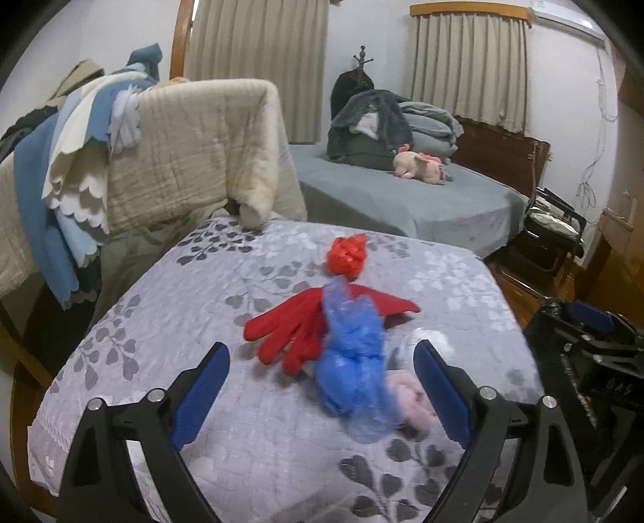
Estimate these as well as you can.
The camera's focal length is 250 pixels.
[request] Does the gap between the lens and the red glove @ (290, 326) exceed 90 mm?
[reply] Yes
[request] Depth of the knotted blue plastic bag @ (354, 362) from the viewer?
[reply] 182 mm
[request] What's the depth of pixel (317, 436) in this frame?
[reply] 167 mm
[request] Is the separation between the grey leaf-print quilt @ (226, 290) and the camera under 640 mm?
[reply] Yes
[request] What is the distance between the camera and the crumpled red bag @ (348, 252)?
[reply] 330 mm
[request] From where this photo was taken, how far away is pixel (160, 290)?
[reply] 289 mm
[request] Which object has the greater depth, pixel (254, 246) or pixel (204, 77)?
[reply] Pixel (204, 77)
